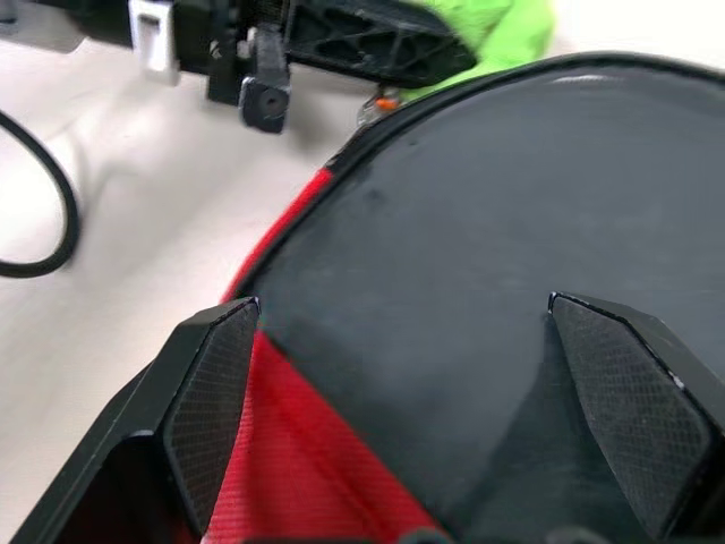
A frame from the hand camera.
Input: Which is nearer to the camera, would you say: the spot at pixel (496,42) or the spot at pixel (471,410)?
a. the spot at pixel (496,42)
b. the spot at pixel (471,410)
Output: b
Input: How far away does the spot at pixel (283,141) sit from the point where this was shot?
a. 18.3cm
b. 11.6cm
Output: a
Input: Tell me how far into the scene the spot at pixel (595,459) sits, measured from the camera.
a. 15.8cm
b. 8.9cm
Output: b
